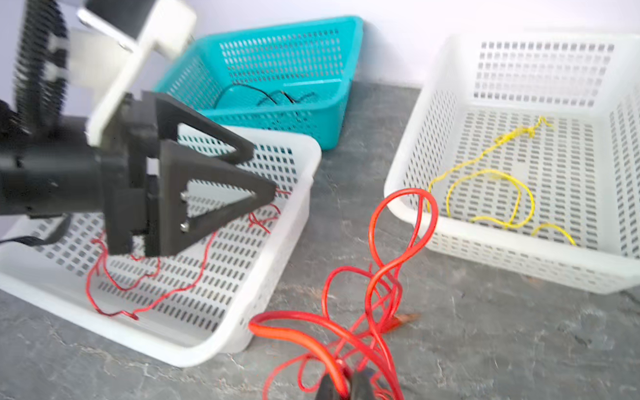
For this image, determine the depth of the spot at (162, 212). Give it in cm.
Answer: 19.6 centimetres.
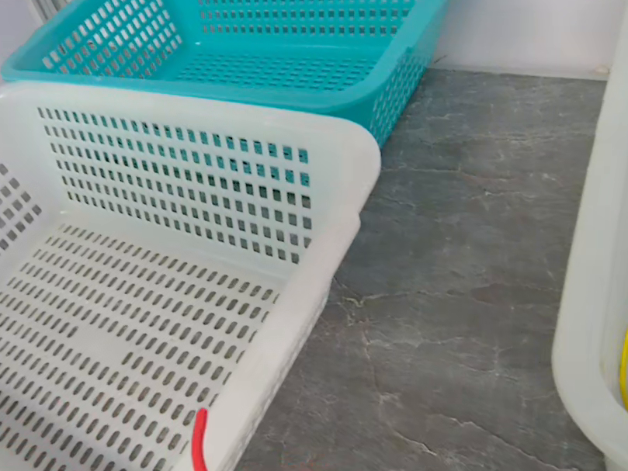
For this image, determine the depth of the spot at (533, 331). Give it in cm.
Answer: 31.1 centimetres.
